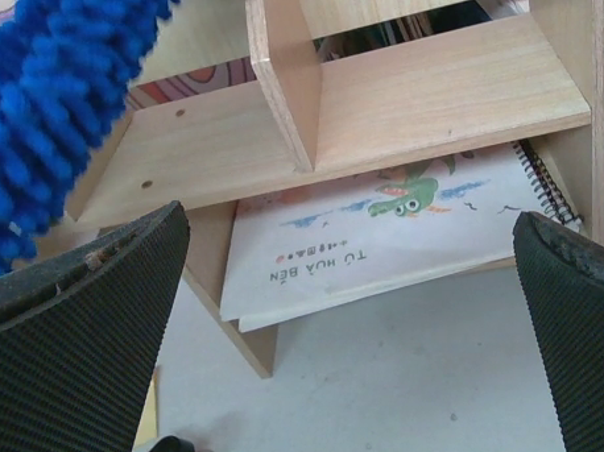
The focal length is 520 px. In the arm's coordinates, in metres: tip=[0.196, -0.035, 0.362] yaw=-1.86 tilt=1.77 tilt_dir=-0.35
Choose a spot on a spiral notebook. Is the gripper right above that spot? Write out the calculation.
Spiral notebook: pixel (384, 219)
Going straight down, the gripper lands: below the picture
Offset right in the picture: about -0.033 m
Offset up in the picture: about 0.218 m
Picture right, in the arm's axes = (cos(yaw), sin(yaw)) = (cos(-1.86), sin(-1.86)) = (-0.285, -0.958)
Picture up, in the arm's axes = (-sin(yaw), cos(yaw)) = (0.958, -0.285)
Move = offset right * picture right + offset up * picture up = -0.033 * (-0.285, -0.958) + 0.218 * (0.958, -0.285) = (0.218, -0.031) m
New position = tip + move = (0.196, -0.035) + (0.218, -0.031) = (0.414, -0.066) m
Distance to move = sqrt(0.218^2 + (-0.031)^2) = 0.220 m
Lined up (within 0.02 m)? 0.220 >= 0.02, so no
